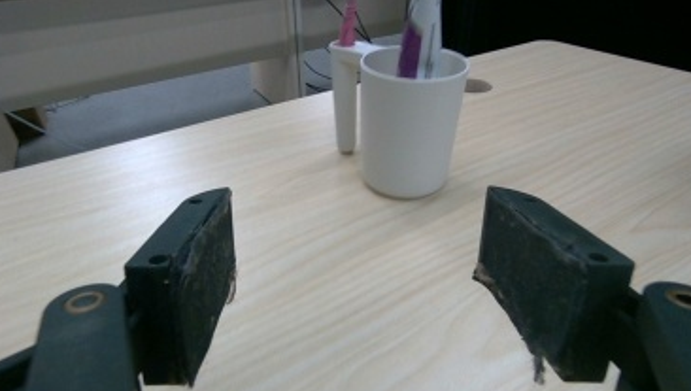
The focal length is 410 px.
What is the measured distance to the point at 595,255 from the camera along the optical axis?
0.071 m

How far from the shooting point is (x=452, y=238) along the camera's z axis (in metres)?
0.281

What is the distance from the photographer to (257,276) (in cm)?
25.2

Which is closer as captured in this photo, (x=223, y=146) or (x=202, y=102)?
(x=223, y=146)

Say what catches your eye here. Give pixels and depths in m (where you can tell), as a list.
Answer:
- pink handle (348, 2)
- narrow white side holder (344, 101): 0.342 m
- white-and-purple tube (421, 16): 0.251 m

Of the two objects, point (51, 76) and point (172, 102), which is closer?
point (51, 76)

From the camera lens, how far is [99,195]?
32.4 cm

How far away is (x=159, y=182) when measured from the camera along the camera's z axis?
13.40 inches

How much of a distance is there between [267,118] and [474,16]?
1.189 metres

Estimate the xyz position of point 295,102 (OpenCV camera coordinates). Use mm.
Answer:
(-59, -109, 478)

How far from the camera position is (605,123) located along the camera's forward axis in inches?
16.52

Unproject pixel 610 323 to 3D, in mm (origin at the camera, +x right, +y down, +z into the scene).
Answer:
(45, 22, 72)

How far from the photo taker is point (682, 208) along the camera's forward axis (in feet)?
1.005

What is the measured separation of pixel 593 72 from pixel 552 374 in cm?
47.3

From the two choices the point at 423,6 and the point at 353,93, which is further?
the point at 353,93

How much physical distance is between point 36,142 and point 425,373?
2.150 m

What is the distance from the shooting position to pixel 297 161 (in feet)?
1.200

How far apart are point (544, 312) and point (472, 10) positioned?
58.48 inches
